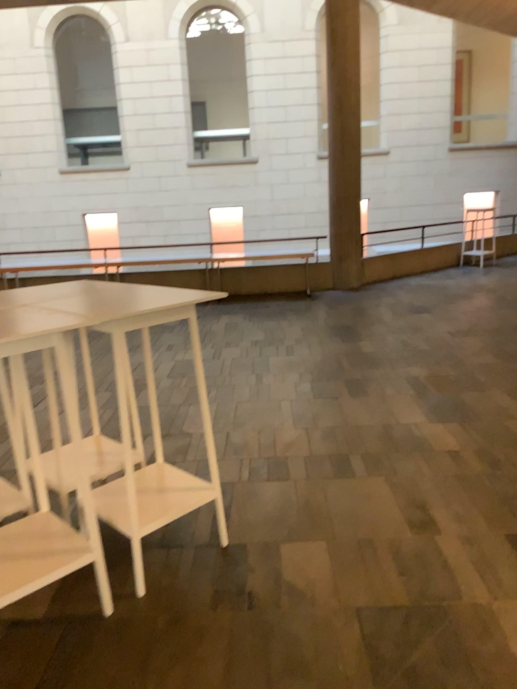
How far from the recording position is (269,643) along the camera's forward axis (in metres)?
2.06

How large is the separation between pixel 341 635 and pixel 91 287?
1714 millimetres

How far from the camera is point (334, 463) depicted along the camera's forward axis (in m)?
3.47

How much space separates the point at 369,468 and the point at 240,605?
1358 millimetres

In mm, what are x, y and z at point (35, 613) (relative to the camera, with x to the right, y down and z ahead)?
(-885, 1102, 2271)

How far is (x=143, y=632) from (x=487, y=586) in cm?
137

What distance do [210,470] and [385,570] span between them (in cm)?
86

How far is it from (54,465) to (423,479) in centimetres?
198

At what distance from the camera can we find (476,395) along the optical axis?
4.47 meters

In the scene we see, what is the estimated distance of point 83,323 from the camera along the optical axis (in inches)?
85.5

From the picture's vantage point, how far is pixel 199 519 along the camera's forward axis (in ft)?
9.29

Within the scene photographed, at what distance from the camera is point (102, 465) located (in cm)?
293

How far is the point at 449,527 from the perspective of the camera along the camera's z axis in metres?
2.71

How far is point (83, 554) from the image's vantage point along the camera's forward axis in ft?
7.05

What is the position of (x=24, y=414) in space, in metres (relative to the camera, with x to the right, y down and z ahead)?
(-1.03, 0.34, 2.52)

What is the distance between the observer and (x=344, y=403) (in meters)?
4.47

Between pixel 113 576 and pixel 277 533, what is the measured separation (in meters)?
0.77

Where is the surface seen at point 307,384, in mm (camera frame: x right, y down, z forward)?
(429, 415, 4941)
